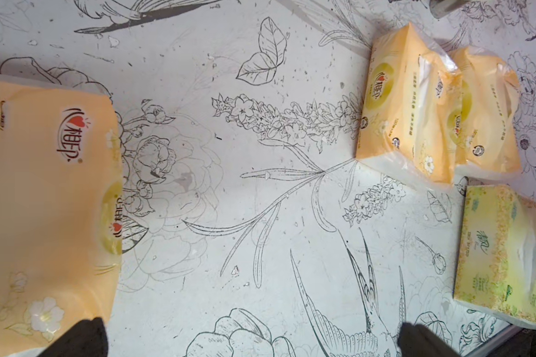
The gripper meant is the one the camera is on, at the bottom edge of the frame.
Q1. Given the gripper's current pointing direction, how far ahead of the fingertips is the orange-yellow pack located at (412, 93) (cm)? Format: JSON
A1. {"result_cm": 23.2}

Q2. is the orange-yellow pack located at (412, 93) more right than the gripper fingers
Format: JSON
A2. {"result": true}

